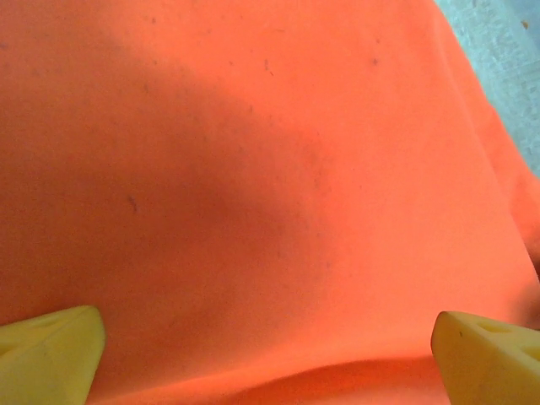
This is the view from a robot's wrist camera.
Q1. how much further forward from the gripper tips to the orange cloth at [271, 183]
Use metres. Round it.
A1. 0.05 metres

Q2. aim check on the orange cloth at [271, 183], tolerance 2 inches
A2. yes

